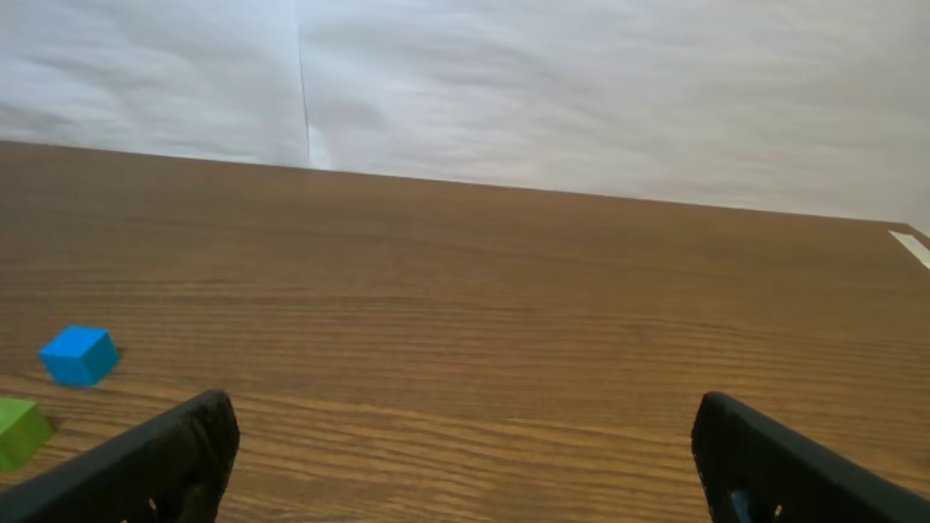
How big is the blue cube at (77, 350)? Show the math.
Real size ≈ 4.2 cm
Edges: (66, 328), (94, 384)
Size in pixels = √((94 - 66)² + (384 - 328)²) = 63 px
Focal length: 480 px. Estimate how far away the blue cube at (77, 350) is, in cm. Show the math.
Depth = focal length × real size / size in pixels = 480 × 4.2 / 63 = 32.0 cm
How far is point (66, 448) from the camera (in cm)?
27.0
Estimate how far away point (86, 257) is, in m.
0.429
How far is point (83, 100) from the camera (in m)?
0.606
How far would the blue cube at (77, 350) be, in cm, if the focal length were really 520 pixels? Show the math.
Depth = focal length × real size / size in pixels = 520 × 4.2 / 63 = 34.7 cm
